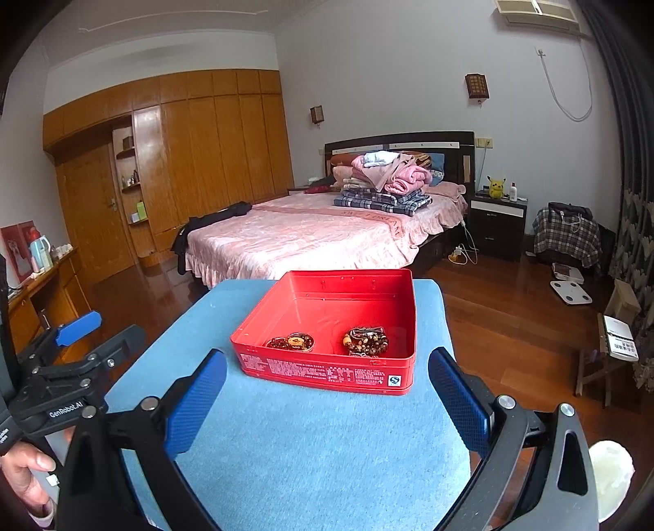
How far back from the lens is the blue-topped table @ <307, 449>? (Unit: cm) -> 23.3 centimetres
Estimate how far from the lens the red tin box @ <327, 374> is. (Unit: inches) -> 11.7 inches
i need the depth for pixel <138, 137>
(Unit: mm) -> 2054 millimetres
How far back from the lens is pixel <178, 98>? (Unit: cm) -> 221.1 centimetres
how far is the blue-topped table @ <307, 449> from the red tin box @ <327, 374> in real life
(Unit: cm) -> 9.8 centimetres
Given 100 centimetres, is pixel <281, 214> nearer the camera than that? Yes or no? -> No
